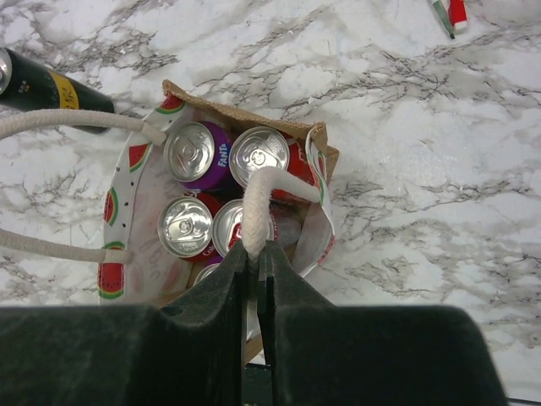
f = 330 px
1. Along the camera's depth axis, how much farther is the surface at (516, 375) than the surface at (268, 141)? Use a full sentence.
The distance from the camera to the surface at (516, 375) minus the distance to the surface at (268, 141) comes out to 48 mm.
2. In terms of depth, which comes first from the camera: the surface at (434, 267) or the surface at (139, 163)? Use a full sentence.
The nearer to the camera, of the surface at (434, 267) and the surface at (139, 163), is the surface at (139, 163).
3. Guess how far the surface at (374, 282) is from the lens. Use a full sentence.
From the lens, the surface at (374, 282) is about 360 mm away.
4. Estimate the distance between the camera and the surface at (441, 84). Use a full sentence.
The surface at (441, 84) appears at a camera distance of 357 mm.
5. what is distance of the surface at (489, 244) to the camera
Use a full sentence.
The z-distance from the camera to the surface at (489, 244) is 335 mm.
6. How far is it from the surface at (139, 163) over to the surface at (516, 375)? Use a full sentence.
The distance of the surface at (139, 163) from the surface at (516, 375) is about 411 mm.
